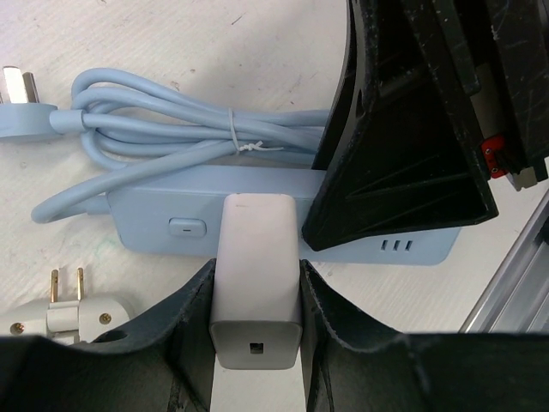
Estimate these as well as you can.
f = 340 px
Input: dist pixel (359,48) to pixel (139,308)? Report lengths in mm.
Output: Estimated: 175 millimeters.
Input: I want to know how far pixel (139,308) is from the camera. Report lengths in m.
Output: Approximately 0.192 meters.
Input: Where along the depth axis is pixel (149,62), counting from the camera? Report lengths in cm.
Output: About 20.7 centimeters from the camera.
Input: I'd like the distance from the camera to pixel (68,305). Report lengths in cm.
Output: Close to 17.4 centimeters.
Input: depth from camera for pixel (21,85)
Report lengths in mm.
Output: Looks like 171 millimeters.
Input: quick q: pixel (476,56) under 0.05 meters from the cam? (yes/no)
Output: No.
